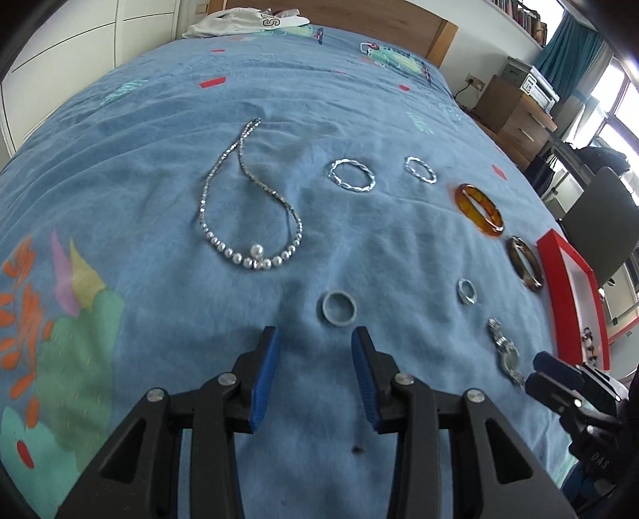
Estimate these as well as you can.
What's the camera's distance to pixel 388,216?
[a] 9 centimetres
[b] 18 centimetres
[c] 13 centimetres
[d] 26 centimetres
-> b
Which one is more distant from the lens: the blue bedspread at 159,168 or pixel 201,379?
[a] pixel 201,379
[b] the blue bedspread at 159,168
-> b
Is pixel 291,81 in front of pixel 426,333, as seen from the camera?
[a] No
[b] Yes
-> a
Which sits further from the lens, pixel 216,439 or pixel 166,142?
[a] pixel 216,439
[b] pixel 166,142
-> b
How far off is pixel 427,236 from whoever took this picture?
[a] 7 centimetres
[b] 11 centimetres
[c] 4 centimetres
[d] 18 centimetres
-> d
